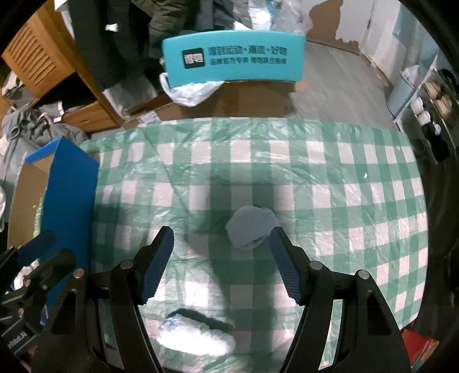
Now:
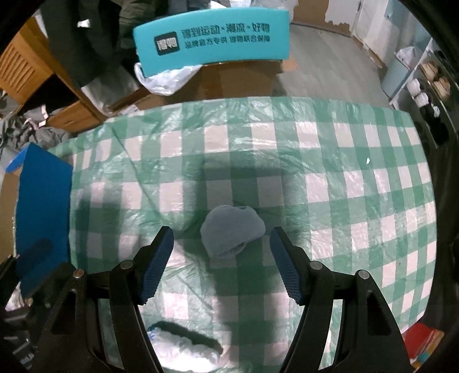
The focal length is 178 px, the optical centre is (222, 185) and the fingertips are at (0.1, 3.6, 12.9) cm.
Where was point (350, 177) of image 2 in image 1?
[349, 188]
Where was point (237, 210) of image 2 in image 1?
[259, 210]
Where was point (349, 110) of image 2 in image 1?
[352, 132]
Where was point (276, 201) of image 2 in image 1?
[288, 205]
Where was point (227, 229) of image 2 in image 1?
[251, 225]
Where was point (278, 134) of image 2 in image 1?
[291, 151]
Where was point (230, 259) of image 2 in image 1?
[250, 251]
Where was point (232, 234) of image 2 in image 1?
[254, 229]
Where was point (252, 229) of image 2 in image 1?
[270, 226]
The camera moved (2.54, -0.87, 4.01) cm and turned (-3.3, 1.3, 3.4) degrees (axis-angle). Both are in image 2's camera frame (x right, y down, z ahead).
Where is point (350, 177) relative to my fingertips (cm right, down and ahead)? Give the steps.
Match in image 1: (349, 188)
Lens distortion: too large to triangulate
Depth by eye ≈ 18.8 cm
Right of the camera ≈ 16.8 cm
Down from the camera ≈ -1.1 cm
Offset = (right, down, depth) − fingertips = (16.8, -1.1, 18.8) − (0.1, 3.6, 12.9) = (16.7, -4.7, 5.9) cm
Between the fingers? no
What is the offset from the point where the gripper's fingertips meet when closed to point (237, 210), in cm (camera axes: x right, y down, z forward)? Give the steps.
Match in image 1: (259, 210)
Lens distortion: small
Without the rotation = (259, 210) rotated by (3.3, -1.3, -3.4) degrees = (256, 197)
Disparity in x = 256 − 237 = 19 px
Pixels from centre = 256 − 222 = 34 px
Depth = (focal length × move right − pixels from centre × move ahead) ÷ disparity = (178 × 2.54 − 34 × 4.01) ÷ 19 = (452.12 − 136.34) ÷ 19 = 315.78 ÷ 19 = 16.6 cm
Right of the camera = (x − centre x) × depth ÷ focal length = (237 − 222) × 16.6 ÷ 178 = 1.4 cm
Down from the camera = (y − centre y) × depth ÷ focal length = (210 − 185) × 16.6 ÷ 178 = 2.3 cm
Offset = (right, down, depth) − fingertips = (1.4, 2.3, 16.6) − (0.1, 3.6, 12.9) = (1.3, -1.3, 3.7) cm
Between the fingers? no
